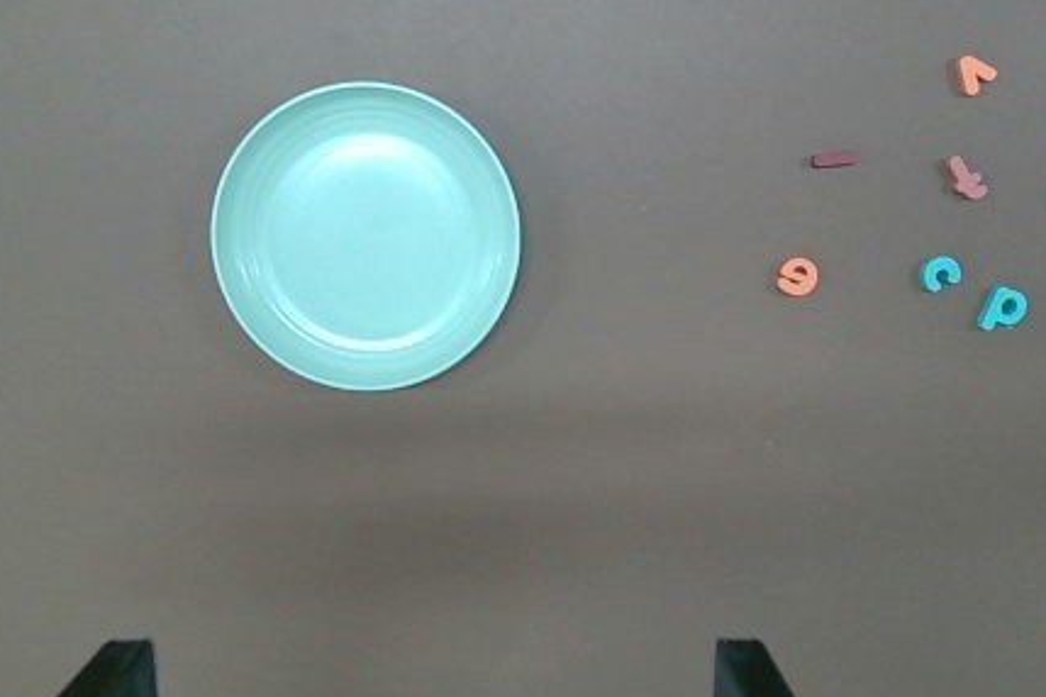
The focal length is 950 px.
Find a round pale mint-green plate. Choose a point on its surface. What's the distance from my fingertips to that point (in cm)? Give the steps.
Where the fingertips would meet: pixel (438, 660), depth: about 16.4 cm
Round pale mint-green plate: pixel (362, 230), depth: about 62.1 cm
Ahead = object depth - fingertip depth = 62.1 - 16.4 = 45.7 cm
Right of the fingertips: about -7.9 cm
Down from the fingertips: about -11.0 cm
Total distance = sqrt(ahead^2 + right^2 + down^2) = sqrt(45.7^2 + (-7.9)^2 + (-11.0)^2) = 47.7 cm
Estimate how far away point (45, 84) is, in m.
0.61
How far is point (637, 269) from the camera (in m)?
0.63
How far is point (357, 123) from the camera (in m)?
0.61
